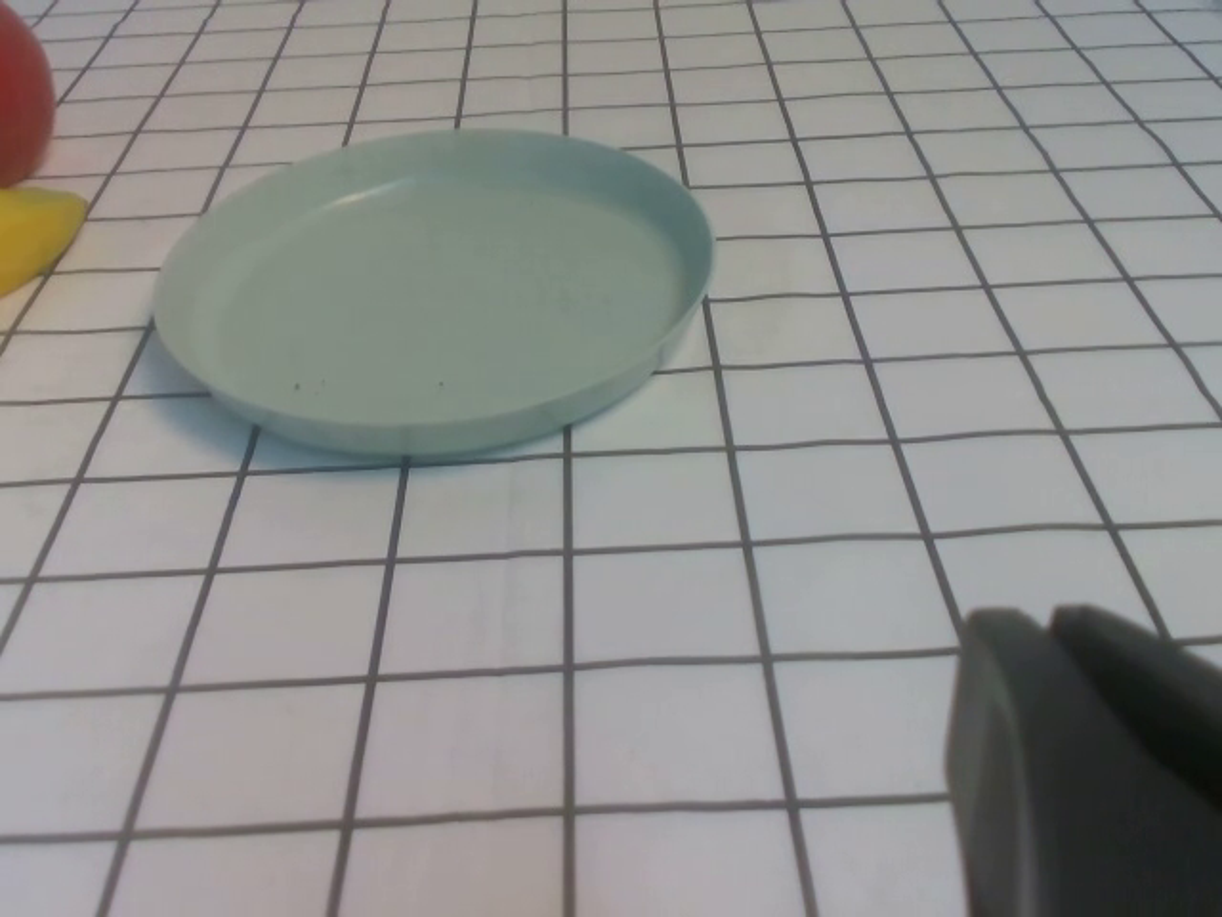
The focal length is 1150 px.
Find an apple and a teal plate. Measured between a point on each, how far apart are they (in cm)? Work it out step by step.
Apple: pixel (27, 94), depth ≈ 47.0 cm
Teal plate: pixel (455, 291), depth ≈ 42.5 cm
Gap in the image plane ≈ 19.7 cm
Depth gap = 47.0 - 42.5 = 4.5 cm
Distance = √(gap in the image plane² + depth gap²) = √(19.7² + 4.5²) = 20.2 cm
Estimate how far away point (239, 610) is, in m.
0.317
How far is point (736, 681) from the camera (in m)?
0.293
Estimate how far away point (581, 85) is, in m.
0.559
